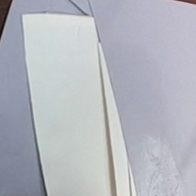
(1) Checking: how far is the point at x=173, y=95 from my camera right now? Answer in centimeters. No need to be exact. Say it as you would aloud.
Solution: thirteen centimetres
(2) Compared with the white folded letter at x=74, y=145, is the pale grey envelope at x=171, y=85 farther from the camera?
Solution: yes
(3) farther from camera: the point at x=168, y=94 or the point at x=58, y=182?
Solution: the point at x=168, y=94
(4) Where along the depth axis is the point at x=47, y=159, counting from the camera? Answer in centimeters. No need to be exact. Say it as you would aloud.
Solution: ten centimetres
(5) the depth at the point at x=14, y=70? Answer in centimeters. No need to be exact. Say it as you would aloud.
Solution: ten centimetres
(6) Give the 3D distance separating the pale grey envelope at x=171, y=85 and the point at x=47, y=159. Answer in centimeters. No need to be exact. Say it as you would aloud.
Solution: eight centimetres
